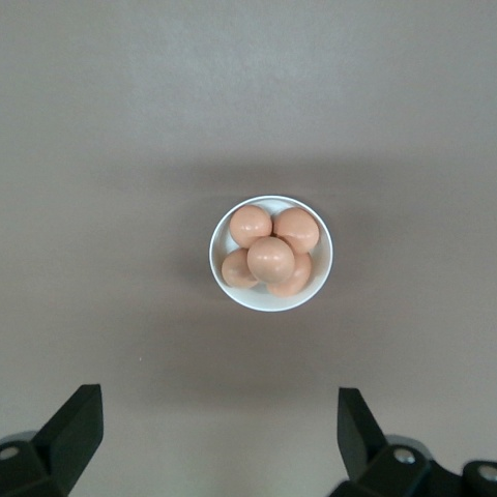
### If a slot were just wide enough for the bowl located at x=255, y=297 to pass through, could the brown egg located at x=271, y=263 pass through it too?
yes

### Which would take fewer copies to span the length of a table: the brown egg located at x=271, y=263 or the bowl located at x=255, y=297?
the bowl

